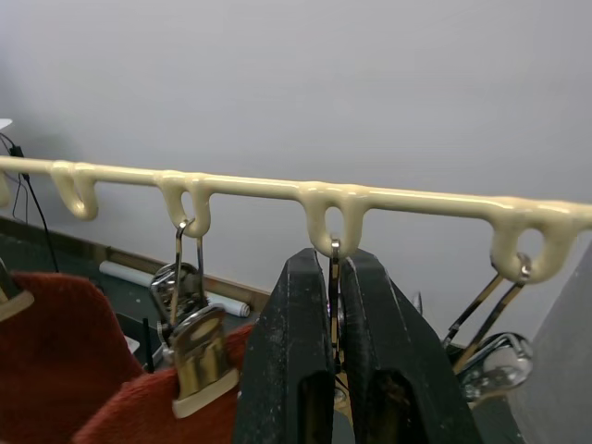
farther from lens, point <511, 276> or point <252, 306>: point <252, 306>
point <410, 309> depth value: 7 cm
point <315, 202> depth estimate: 9 cm
